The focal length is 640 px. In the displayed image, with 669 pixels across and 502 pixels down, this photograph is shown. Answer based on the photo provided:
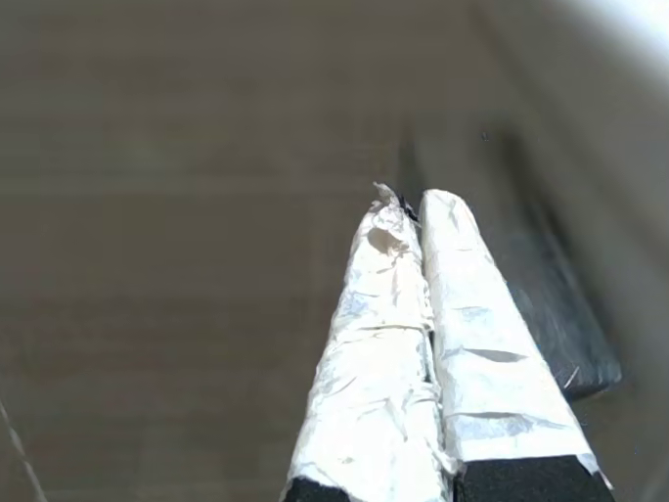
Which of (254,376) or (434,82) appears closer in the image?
(434,82)

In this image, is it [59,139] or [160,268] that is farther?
[160,268]

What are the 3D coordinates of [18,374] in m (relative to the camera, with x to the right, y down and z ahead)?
(-0.231, 0.090, 0.458)

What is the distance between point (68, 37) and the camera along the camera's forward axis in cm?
31.7

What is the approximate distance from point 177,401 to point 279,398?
0.261ft

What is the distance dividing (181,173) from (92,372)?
19.0 centimetres

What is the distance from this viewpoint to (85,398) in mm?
483

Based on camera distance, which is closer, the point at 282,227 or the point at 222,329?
the point at 282,227

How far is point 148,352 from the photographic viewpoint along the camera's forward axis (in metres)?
0.457

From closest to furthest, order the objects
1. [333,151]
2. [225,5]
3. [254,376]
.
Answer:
1. [225,5]
2. [333,151]
3. [254,376]

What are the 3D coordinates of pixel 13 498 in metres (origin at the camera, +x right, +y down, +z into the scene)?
(-0.256, 0.197, 0.499)

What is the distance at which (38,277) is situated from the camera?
1.331 feet

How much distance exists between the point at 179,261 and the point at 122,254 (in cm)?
3.5

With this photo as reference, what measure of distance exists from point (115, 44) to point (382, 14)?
137mm

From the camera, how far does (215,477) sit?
562mm

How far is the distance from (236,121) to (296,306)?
0.143 m

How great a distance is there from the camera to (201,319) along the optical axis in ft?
1.440

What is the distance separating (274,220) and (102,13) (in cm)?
14.8

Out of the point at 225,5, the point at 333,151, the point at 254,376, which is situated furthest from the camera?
the point at 254,376

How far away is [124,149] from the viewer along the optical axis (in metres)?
0.355

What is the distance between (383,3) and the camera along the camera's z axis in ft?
1.020

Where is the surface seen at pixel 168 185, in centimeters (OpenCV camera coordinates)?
(-9.8, -3.9, 37.1)

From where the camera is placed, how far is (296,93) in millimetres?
338
